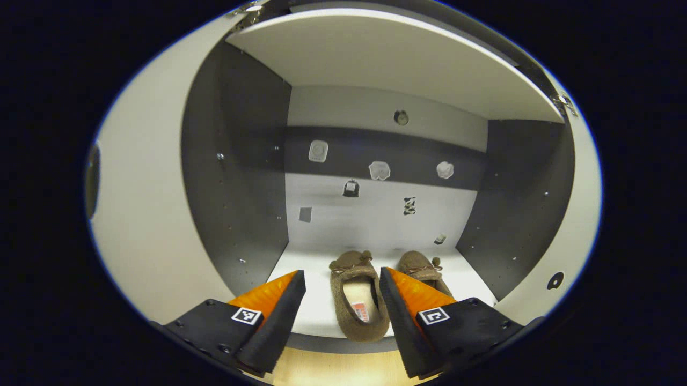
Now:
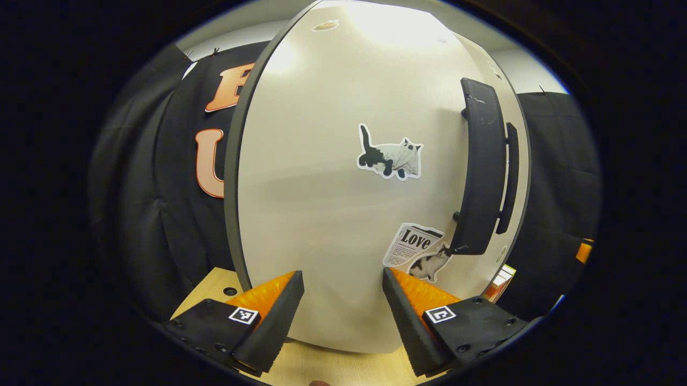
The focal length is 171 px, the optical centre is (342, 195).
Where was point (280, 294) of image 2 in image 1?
on the gripper
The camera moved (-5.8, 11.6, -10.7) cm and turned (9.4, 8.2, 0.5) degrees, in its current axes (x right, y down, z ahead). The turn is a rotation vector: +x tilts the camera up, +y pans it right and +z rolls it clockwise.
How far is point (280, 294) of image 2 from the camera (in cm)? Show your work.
Same point in image 1: it moves with the camera, so can't triangulate
Depth: about 9.5 cm
